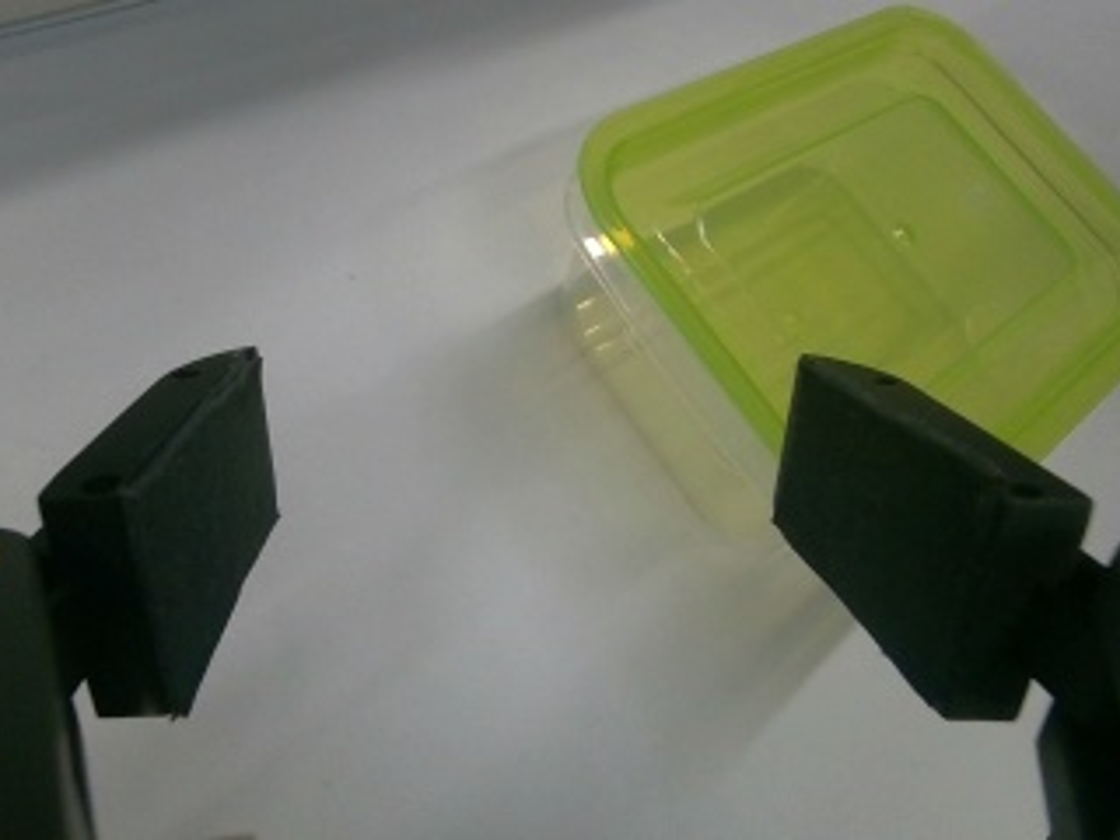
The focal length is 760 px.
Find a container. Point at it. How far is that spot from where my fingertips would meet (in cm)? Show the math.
Where the fingertips would meet: pixel (509, 387), depth ~ 10.8 cm
Container: pixel (845, 204), depth ~ 23.0 cm
Ahead = object depth - fingertip depth = 23.0 - 10.8 = 12.2 cm
Right of the fingertips ~ 10.8 cm
Down from the fingertips ~ -6.1 cm
Distance = sqrt(ahead**2 + right**2 + down**2) = sqrt(12.2**2 + 10.8**2 + (-6.1)**2) = 17.4 cm
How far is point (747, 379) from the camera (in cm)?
14.8
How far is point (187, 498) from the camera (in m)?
0.080
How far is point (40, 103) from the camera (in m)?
0.184
